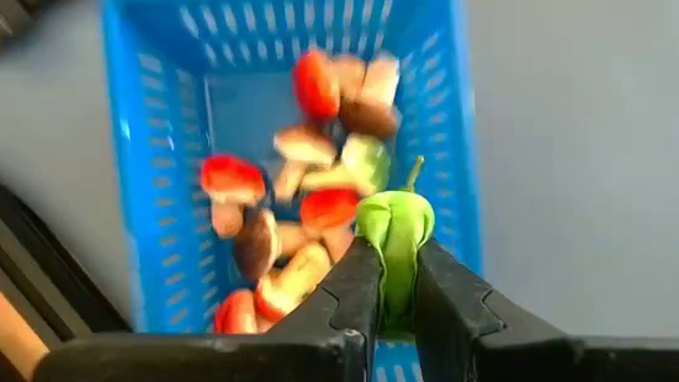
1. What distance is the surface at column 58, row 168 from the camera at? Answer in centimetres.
Depth: 18.6 centimetres.
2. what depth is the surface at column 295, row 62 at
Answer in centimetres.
The depth is 17.2 centimetres.
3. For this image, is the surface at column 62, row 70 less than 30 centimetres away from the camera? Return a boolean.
True
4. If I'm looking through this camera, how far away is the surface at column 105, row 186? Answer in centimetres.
The camera is 18.6 centimetres from the surface at column 105, row 186.
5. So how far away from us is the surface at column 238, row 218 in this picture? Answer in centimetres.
Looks like 16.9 centimetres.
